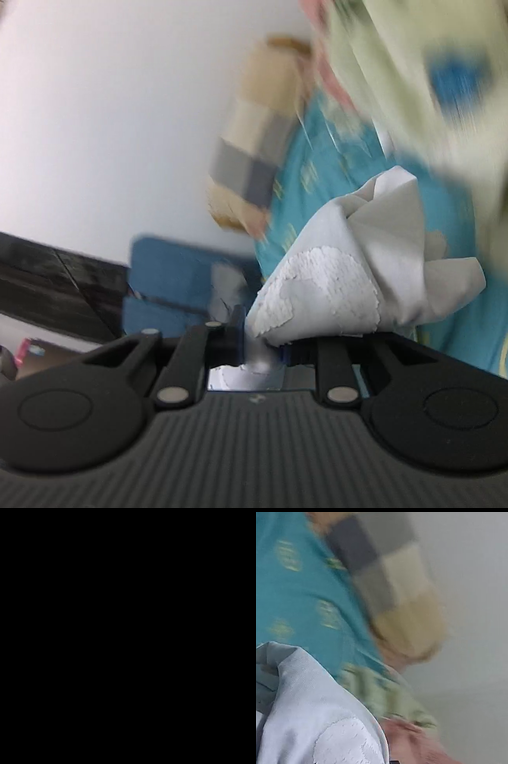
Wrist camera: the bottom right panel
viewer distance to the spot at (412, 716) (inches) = 35
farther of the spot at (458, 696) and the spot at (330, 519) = spot at (458, 696)
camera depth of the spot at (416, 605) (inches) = 44
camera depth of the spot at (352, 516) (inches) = 37
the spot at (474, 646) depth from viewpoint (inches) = 54
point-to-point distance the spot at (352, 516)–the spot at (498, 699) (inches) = 38
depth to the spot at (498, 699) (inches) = 53
